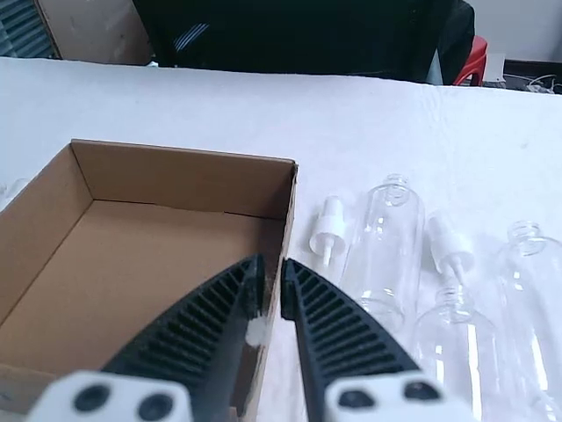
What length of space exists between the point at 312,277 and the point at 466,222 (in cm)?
20.4

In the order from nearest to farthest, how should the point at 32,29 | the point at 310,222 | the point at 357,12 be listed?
the point at 310,222, the point at 357,12, the point at 32,29

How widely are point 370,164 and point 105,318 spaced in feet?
0.748

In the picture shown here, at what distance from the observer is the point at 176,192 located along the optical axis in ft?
0.924

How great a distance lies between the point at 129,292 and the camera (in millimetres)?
243

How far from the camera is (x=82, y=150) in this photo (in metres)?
0.265

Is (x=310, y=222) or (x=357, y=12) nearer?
(x=310, y=222)

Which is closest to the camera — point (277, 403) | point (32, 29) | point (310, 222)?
point (277, 403)

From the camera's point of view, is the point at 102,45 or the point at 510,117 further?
the point at 102,45

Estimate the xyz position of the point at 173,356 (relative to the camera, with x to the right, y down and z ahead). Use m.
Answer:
(-0.027, 0.033, 0.092)

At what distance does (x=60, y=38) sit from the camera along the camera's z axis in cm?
111.9

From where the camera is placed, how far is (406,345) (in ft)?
0.723

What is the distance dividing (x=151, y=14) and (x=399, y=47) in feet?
1.212

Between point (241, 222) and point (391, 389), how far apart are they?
0.702 feet

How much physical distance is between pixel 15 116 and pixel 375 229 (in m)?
0.363

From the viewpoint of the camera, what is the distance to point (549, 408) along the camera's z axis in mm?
197

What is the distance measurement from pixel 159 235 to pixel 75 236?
56mm

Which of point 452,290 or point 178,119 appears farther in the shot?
point 178,119

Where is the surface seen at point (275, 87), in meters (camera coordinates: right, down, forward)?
(-0.015, -0.136, 0.435)

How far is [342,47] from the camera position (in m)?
0.591

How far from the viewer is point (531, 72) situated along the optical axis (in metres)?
1.991

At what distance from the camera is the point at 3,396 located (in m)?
0.161

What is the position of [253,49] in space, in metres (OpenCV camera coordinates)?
(-0.053, -0.244, 0.600)
